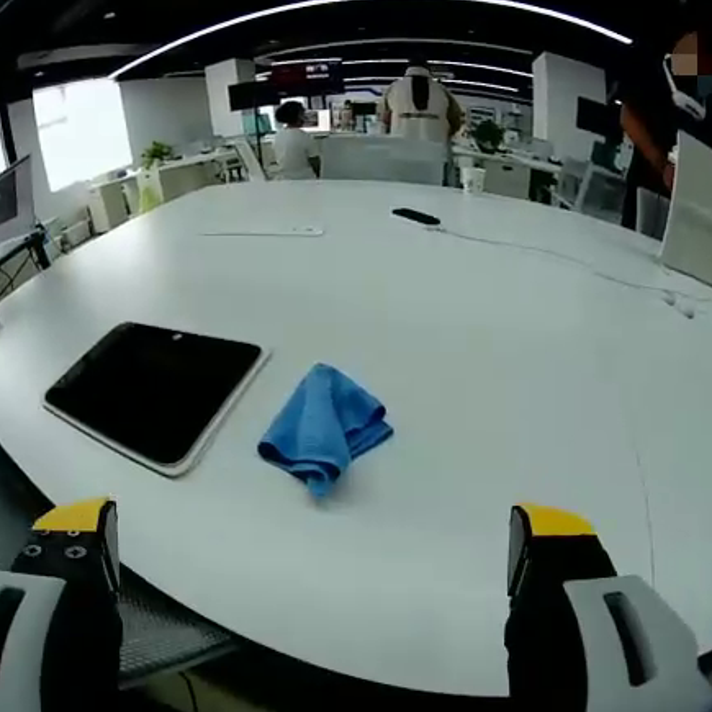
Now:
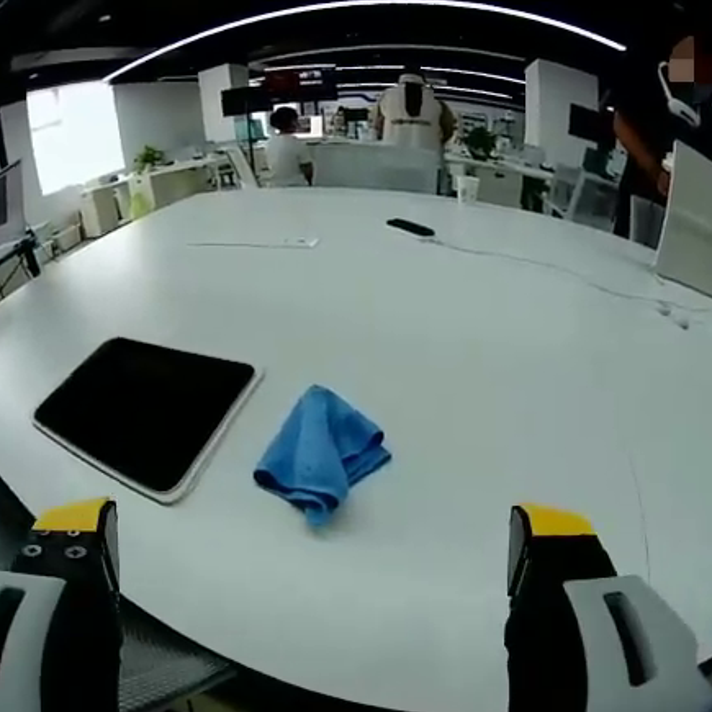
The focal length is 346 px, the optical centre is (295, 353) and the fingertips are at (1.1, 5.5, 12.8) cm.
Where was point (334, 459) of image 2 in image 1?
[337, 432]
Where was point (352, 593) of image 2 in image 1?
[353, 564]
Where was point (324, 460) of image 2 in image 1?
[328, 433]
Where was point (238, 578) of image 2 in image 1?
[239, 549]
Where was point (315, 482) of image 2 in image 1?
[317, 452]
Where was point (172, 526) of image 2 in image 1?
[176, 498]
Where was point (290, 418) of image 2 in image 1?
[295, 394]
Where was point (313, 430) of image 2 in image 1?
[317, 405]
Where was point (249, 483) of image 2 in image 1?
[253, 456]
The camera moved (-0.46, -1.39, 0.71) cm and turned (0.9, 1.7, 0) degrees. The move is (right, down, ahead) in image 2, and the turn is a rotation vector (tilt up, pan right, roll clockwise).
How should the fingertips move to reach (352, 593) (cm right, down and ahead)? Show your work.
Match in image 1: (353, 564)
Lens distortion: too large to triangulate
Depth by eye ≈ 16.5 cm
Right of the camera ≈ 3.4 cm
Down from the camera ≈ 14.0 cm
Offset = (right, down, depth) - fingertips = (3.4, 14.0, 16.5) - (1.1, 5.5, 12.8) = (2.3, 8.5, 3.7) cm
Would the fingertips close on that exact spot? no
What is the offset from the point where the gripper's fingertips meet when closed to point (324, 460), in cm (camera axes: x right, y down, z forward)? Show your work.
Match in image 1: (328, 433)
Lens distortion: too large to triangulate
Depth by eye ≈ 22.2 cm
Right of the camera ≈ 2.0 cm
Down from the camera ≈ 7.1 cm
Offset = (right, down, depth) - fingertips = (2.0, 7.1, 22.2) - (1.1, 5.5, 12.8) = (0.9, 1.6, 9.4) cm
Would the fingertips close on that exact spot? no
